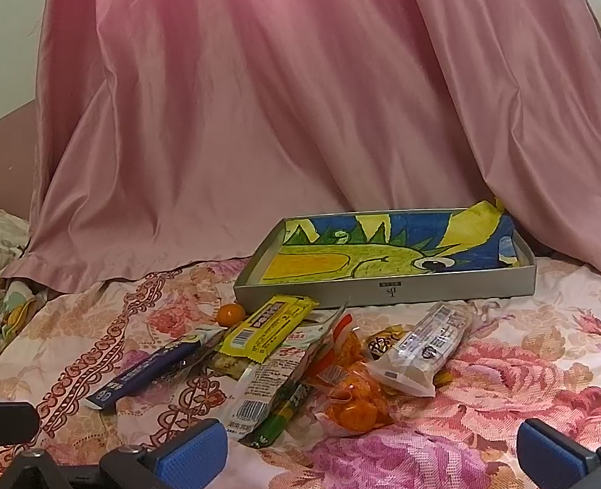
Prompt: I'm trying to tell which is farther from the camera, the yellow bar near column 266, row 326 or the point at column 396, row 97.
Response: The point at column 396, row 97

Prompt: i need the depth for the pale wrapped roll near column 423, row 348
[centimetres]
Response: 33.1 centimeters

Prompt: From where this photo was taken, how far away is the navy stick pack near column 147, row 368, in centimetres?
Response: 40.8 centimeters

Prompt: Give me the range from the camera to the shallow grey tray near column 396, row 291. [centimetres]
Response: 47.3 centimeters

